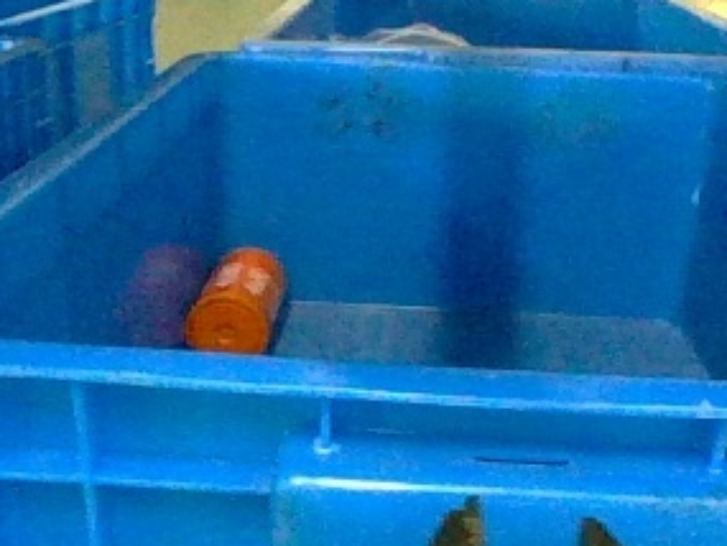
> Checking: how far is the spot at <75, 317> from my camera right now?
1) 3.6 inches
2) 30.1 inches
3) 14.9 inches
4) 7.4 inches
3) 14.9 inches
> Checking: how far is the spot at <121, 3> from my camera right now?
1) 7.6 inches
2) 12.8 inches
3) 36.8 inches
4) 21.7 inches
3) 36.8 inches
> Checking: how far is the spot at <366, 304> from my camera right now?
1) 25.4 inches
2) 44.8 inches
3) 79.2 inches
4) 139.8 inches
1) 25.4 inches
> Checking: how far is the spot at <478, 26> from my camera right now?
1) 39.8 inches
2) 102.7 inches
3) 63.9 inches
1) 39.8 inches
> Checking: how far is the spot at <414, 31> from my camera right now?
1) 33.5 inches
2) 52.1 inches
1) 33.5 inches
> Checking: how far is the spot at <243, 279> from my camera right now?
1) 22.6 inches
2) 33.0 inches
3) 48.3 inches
1) 22.6 inches
